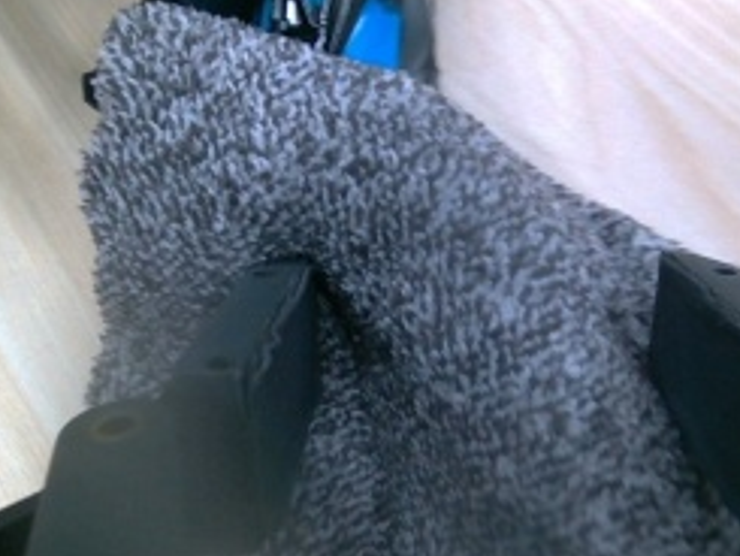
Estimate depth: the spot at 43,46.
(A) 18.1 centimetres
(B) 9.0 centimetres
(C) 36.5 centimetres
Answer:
(A) 18.1 centimetres
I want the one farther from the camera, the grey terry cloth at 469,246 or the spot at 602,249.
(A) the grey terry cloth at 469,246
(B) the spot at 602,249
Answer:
(B) the spot at 602,249
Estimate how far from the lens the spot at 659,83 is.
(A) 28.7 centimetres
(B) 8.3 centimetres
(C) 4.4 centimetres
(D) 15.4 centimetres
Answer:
(D) 15.4 centimetres
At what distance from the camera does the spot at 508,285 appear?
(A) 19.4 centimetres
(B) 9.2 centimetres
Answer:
(B) 9.2 centimetres
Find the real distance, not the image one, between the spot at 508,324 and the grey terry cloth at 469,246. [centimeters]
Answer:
1.2 centimetres
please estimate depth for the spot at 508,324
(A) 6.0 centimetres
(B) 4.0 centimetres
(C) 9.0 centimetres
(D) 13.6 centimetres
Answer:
(C) 9.0 centimetres
